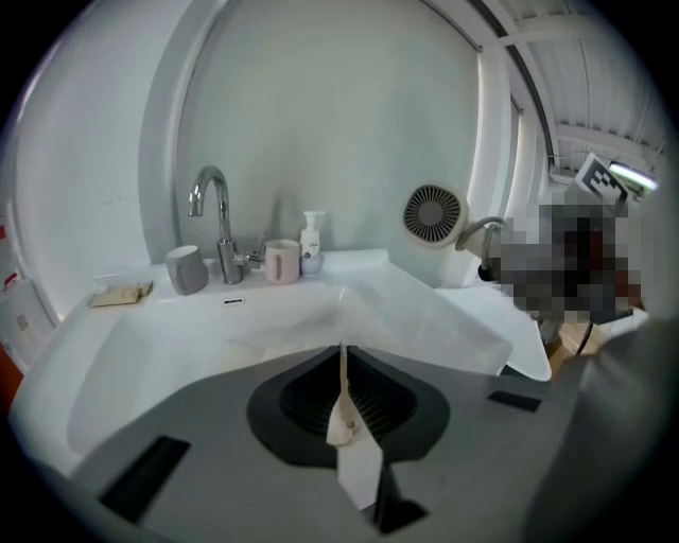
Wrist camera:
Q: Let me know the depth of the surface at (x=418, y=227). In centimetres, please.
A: 15.2 cm.
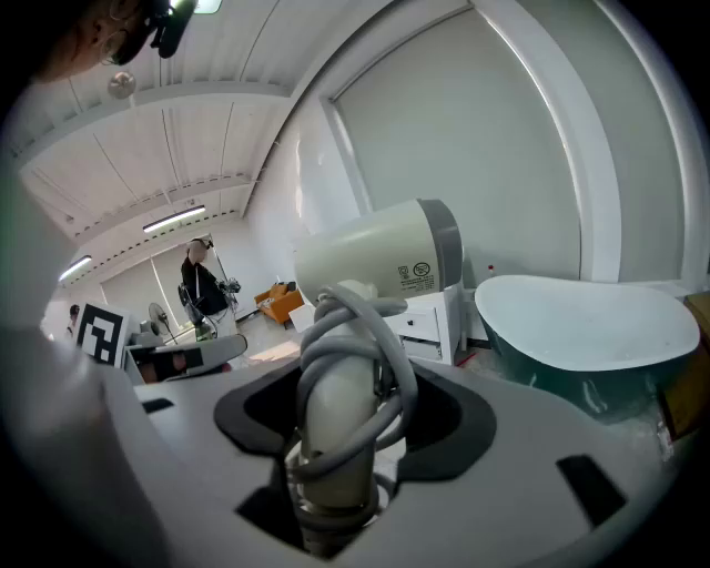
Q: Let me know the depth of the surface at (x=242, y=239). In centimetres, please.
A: 388.9 cm.
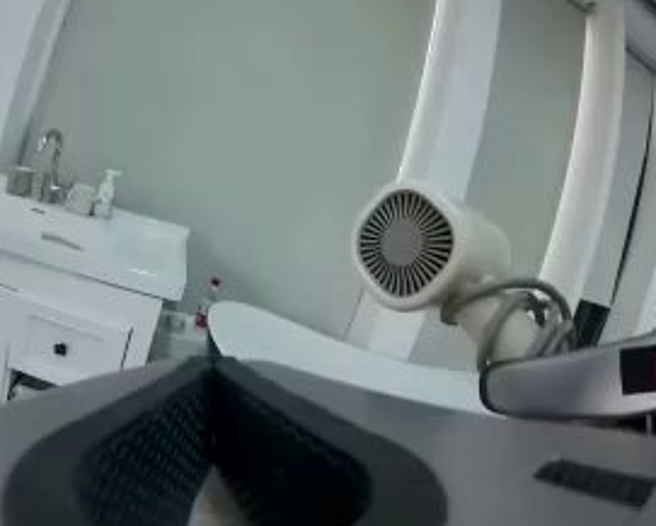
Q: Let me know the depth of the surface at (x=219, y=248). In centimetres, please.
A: 140.1 cm.
